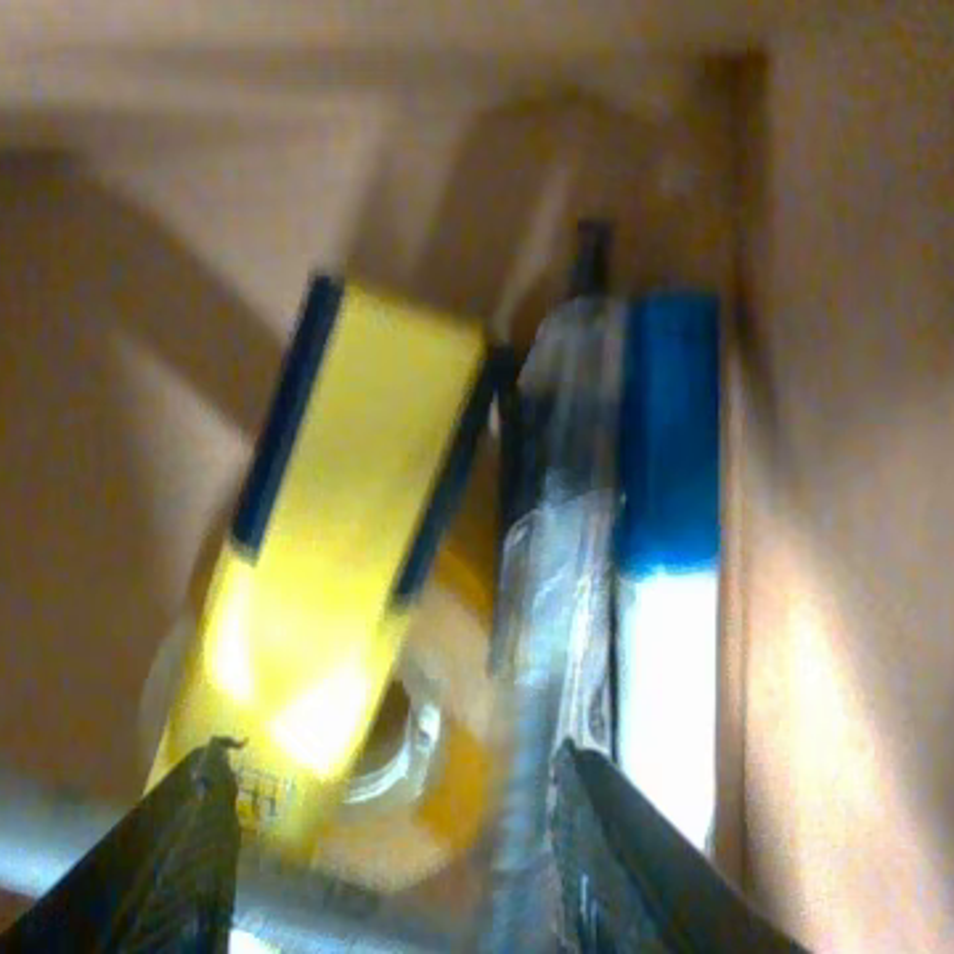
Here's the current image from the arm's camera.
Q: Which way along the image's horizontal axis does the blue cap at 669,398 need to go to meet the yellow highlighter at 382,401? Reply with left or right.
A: Left
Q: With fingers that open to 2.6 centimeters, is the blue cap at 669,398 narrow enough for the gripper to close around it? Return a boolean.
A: True
